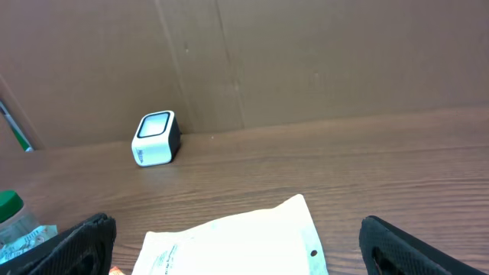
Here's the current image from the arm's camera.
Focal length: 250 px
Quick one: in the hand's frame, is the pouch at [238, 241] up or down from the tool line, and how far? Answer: You'd move 6.2 in down.
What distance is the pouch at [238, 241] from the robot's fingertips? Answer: 8.3 in, roughly.
